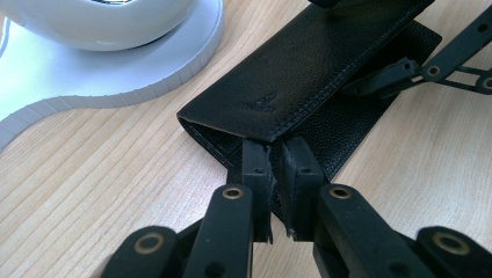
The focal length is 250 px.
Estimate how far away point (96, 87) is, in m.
0.171
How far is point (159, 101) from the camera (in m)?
0.182
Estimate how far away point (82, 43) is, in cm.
14.5
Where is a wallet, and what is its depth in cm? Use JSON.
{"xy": [274, 101], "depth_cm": 11.5}
